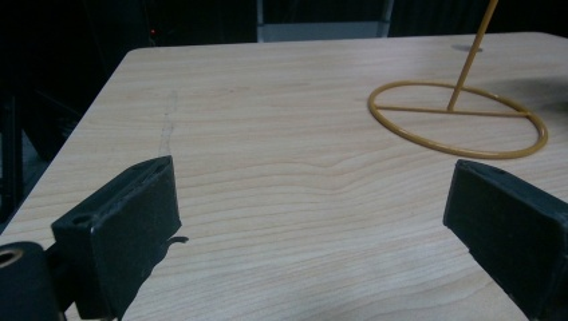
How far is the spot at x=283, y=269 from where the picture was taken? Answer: Its depth is about 0.147 m.
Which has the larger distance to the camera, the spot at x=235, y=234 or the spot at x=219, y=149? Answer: The spot at x=219, y=149 lies farther out.
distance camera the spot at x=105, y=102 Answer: It's about 0.305 m away.
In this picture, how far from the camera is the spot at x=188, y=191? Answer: Roughly 0.193 m.
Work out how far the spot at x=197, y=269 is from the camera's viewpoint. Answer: Roughly 0.146 m from the viewpoint.
